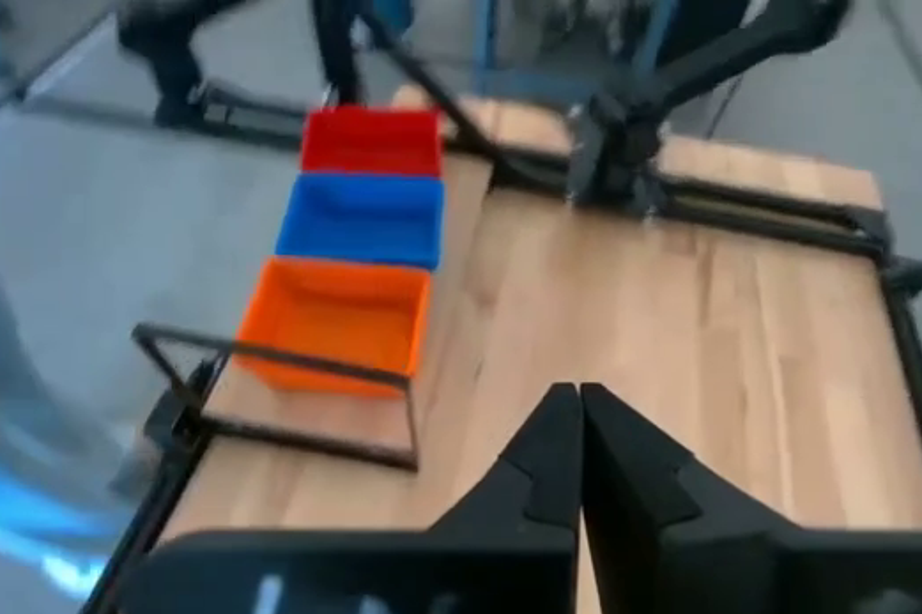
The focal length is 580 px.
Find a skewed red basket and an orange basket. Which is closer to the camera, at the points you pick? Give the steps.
Skewed red basket: pixel (360, 140), depth ~ 68.2 cm
Orange basket: pixel (340, 310), depth ~ 58.3 cm
Comparison: 58.3 < 68.2
Closer to the camera: orange basket
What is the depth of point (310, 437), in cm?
52.2
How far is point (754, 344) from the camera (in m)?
0.673
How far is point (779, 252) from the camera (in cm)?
77.0
